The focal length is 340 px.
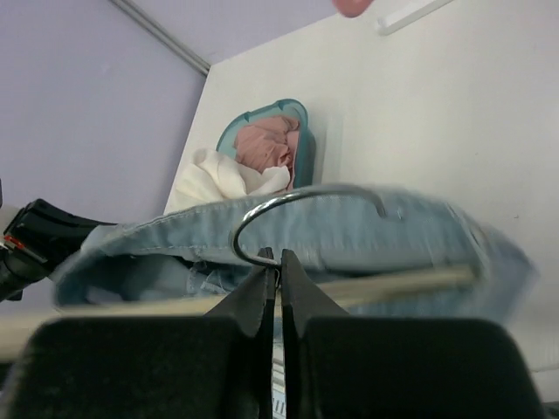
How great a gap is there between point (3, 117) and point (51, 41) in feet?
0.706

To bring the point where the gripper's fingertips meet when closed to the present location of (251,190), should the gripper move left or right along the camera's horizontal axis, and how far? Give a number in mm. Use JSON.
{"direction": "left", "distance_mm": 51}

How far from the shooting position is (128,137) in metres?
0.950

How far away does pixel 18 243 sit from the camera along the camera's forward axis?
0.372 m

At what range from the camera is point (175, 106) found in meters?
1.061

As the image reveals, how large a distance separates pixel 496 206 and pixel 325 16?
0.626 m

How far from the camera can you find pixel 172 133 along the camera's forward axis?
1058 mm

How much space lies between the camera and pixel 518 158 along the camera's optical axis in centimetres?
47.6

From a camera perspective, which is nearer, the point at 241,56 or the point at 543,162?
the point at 543,162

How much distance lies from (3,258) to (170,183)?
2.253ft

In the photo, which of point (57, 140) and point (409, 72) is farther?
point (57, 140)

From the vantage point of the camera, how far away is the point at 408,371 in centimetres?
3.1

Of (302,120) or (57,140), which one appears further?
(57,140)

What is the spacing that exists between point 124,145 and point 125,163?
50 millimetres

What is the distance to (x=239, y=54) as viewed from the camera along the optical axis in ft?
3.385

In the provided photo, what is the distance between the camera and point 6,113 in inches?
28.92

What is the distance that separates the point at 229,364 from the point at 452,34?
72.8 centimetres

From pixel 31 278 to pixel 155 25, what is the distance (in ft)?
2.789

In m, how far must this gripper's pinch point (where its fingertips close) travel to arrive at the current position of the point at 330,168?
0.546

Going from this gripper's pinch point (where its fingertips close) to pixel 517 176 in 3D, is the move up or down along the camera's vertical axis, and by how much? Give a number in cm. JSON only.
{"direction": "up", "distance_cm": 7.0}

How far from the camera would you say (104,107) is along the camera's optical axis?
89.4cm

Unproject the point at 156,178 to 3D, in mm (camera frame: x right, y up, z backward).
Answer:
(-378, 104, -1022)

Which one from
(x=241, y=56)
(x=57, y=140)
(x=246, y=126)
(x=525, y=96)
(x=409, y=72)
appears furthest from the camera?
(x=241, y=56)

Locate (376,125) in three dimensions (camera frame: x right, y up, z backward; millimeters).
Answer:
(177, 166, -643)

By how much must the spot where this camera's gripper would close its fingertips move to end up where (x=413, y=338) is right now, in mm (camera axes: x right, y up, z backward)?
(15, 7, 116)

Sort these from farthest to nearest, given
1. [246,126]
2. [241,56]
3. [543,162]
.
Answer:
1. [241,56]
2. [246,126]
3. [543,162]

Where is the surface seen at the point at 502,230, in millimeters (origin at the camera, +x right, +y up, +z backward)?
(298, -23, -459)
